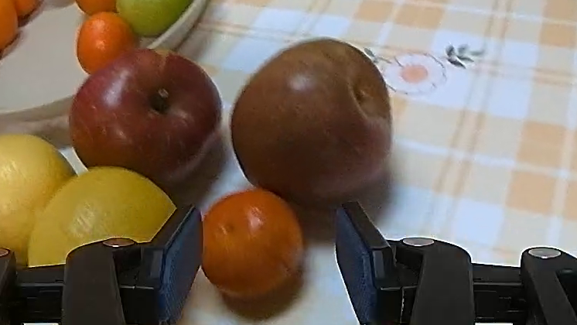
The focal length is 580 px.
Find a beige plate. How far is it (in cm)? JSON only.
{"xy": [34, 80], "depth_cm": 34.1}
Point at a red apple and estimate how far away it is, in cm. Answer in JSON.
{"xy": [146, 114], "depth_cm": 22.7}
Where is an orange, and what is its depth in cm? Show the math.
Position in the image: (254, 237)
Opposite edges: (252, 189), (252, 298)
Size in pixels = 298 - 189 = 109 px
Real size ~ 4.0 cm
Distance = focal length * real size / size in pixels = 580 * 4.0 / 109 = 21.3 cm
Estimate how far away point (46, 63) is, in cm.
35.1
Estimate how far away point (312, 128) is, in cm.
20.4
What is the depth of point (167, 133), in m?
0.229
